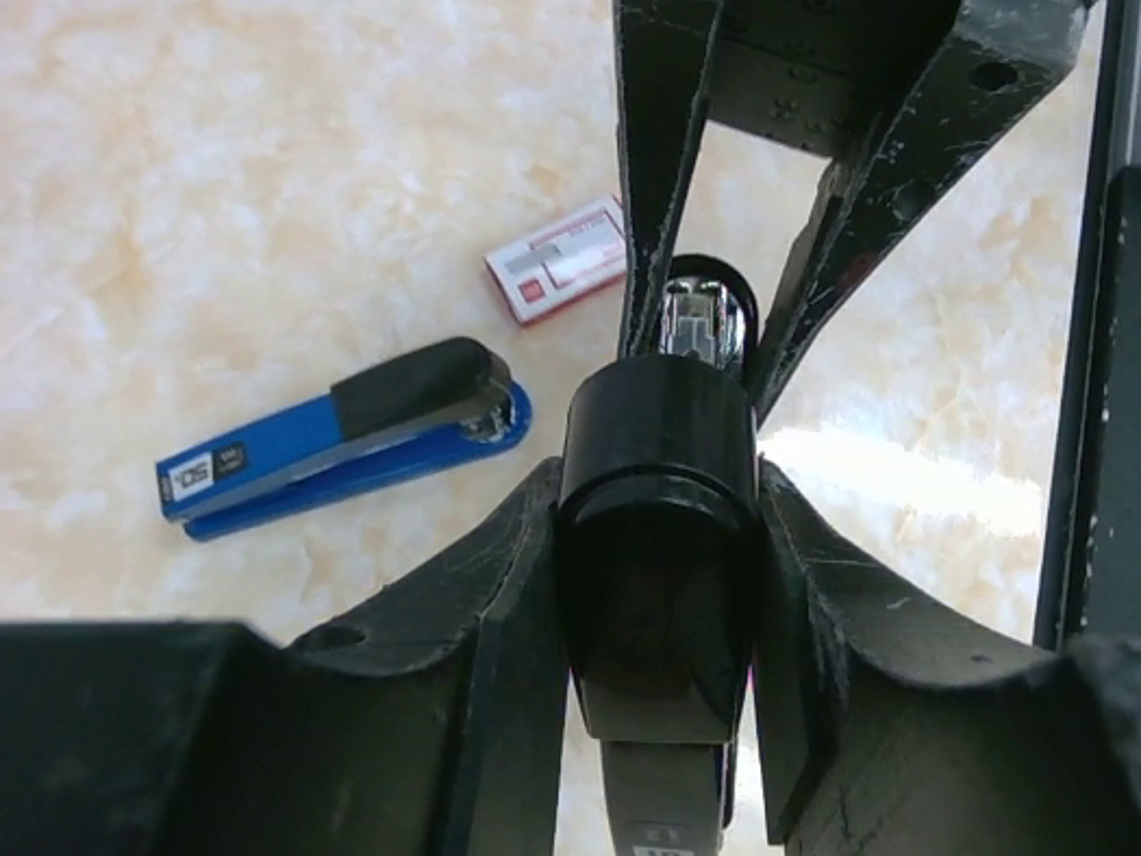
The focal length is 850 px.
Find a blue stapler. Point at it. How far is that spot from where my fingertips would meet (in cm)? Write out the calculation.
Where the fingertips would meet: pixel (659, 482), depth ≈ 14.9 cm
Blue stapler: pixel (442, 405), depth ≈ 32.2 cm
Ahead = object depth − fingertip depth = 32.2 − 14.9 = 17.3 cm
Right of the fingertips ≈ -8.1 cm
Down from the fingertips ≈ -0.7 cm
Straight-line distance = √(ahead² + right² + down²) = √(17.3² + (-8.1)² + (-0.7)²) = 19.1 cm
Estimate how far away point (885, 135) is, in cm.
16.2
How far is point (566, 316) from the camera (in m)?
0.408
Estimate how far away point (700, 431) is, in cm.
11.2
